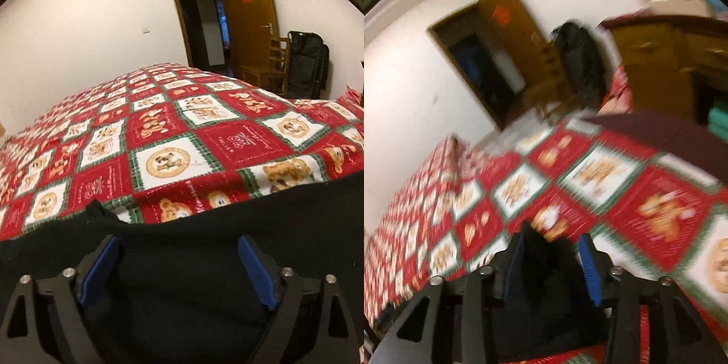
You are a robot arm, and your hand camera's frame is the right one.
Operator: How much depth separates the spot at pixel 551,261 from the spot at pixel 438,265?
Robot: ~0.09 m
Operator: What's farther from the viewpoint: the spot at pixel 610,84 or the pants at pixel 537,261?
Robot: the spot at pixel 610,84
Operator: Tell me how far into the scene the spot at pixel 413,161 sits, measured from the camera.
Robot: ~1.78 m
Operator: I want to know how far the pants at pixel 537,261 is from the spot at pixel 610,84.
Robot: ~1.56 m
